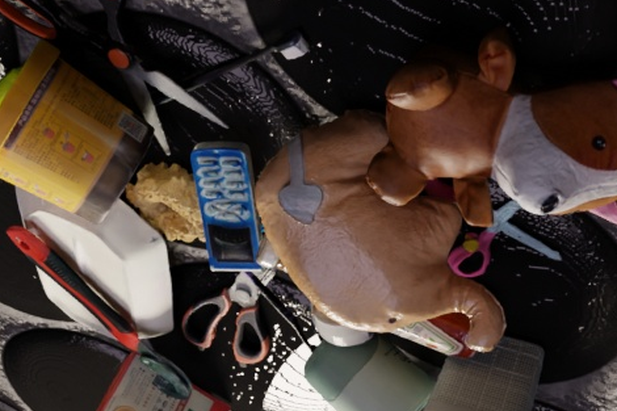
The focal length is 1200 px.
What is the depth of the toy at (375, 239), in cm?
94.9
